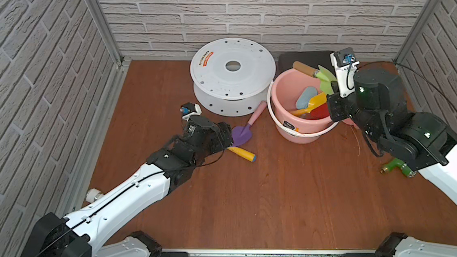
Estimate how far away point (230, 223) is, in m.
0.831
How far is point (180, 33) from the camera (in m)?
1.166
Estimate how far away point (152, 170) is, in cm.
56.8
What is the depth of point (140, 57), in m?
1.251
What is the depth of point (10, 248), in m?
0.701
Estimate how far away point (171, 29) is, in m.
1.152
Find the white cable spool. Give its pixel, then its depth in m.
(230, 77), 1.046 m
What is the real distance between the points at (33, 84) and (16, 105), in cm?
7.4
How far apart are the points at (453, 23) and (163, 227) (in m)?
1.088
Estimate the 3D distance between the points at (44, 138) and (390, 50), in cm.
127.1
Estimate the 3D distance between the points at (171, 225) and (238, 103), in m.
0.452
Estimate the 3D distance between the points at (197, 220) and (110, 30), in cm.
77.9
